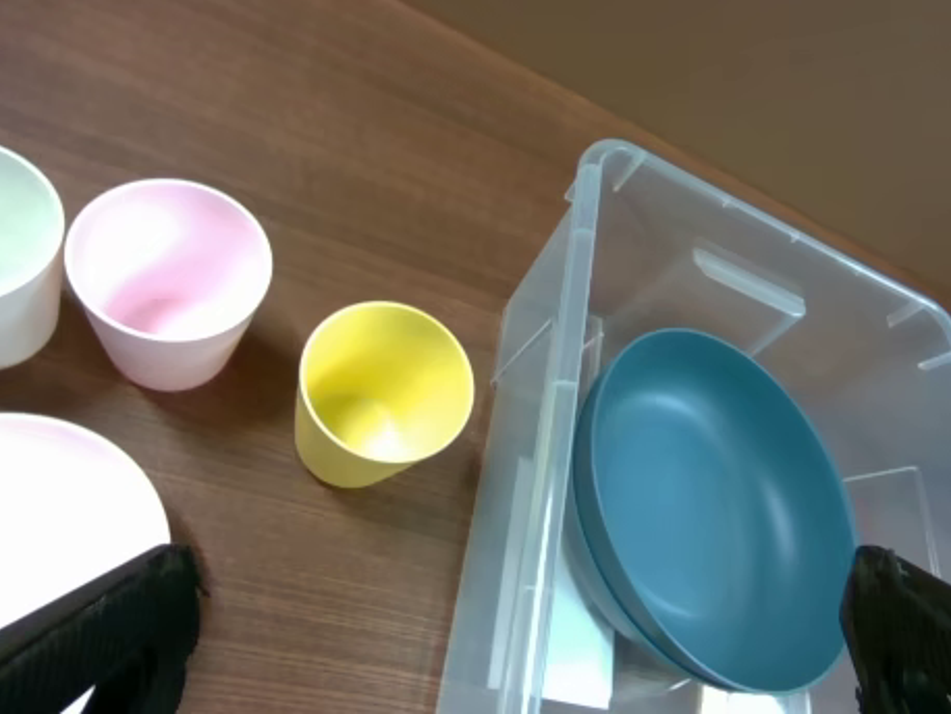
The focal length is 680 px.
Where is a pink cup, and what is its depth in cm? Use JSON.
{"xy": [165, 256], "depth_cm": 32.1}
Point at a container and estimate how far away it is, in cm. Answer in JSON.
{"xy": [663, 256], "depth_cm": 39.9}
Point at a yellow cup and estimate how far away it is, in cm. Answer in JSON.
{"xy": [387, 370], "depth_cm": 34.7}
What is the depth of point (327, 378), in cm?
34.1
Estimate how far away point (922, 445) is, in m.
0.44
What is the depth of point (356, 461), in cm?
28.2
